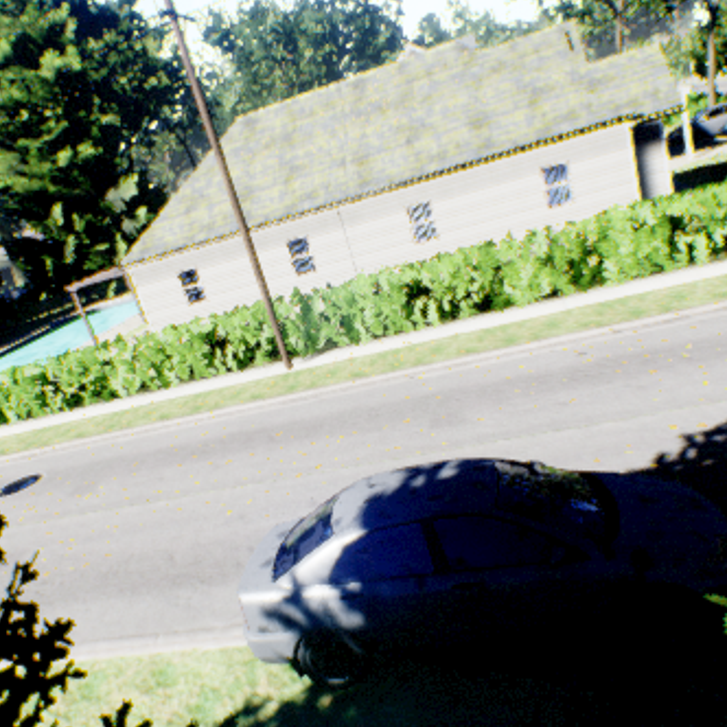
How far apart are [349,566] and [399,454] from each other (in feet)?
18.0

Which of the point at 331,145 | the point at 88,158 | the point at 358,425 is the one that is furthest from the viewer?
the point at 88,158

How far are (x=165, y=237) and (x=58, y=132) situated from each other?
97.6 feet

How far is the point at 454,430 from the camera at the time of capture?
40.8ft

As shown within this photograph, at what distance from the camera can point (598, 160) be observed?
25710 mm

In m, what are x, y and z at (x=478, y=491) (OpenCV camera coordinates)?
(1.10, 1.25, 6.76)

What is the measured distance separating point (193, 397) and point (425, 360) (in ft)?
22.3

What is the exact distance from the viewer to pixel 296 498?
37.8 feet

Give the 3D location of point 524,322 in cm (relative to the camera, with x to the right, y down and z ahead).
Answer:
(380, -91, 1705)

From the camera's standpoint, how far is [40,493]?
1535 centimetres

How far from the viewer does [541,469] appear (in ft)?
24.7

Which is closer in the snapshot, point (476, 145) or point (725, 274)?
point (725, 274)

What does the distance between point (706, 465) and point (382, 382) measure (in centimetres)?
811

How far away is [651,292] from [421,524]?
12.1 meters

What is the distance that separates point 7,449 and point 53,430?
1.35 m

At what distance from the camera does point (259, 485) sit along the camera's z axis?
12472 mm

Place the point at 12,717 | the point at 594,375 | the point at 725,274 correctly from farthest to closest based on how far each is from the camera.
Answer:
the point at 725,274, the point at 594,375, the point at 12,717

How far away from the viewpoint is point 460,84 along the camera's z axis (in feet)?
93.4

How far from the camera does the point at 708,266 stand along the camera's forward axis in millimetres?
17286

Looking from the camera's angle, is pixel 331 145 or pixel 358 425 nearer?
pixel 358 425

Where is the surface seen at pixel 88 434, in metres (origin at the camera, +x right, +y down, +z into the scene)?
(-7.48, 1.96, 18.55)

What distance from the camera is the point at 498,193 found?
87.3 ft

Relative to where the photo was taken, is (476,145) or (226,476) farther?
(476,145)
